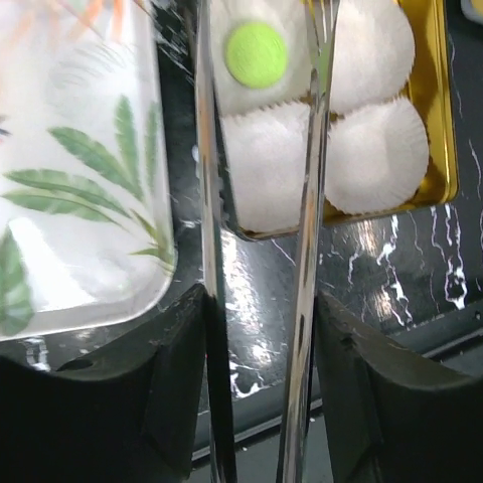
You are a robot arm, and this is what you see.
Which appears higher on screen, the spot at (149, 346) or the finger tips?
The finger tips.
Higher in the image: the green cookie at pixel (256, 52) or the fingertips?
The green cookie at pixel (256, 52).
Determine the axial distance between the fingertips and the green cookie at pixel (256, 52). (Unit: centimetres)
Around 20.1 centimetres.
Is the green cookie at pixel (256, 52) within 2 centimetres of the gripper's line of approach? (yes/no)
Yes.
